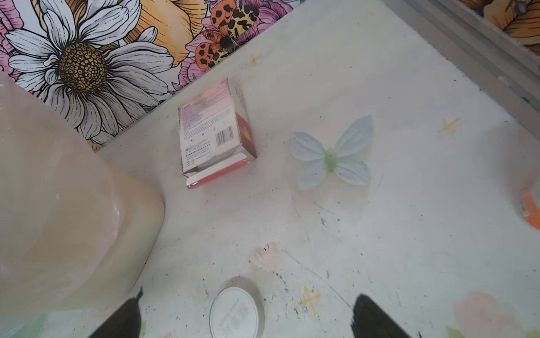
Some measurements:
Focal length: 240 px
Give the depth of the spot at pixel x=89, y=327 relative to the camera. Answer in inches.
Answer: 13.9in
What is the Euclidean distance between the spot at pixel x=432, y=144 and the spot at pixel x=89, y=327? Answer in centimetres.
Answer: 53.9cm
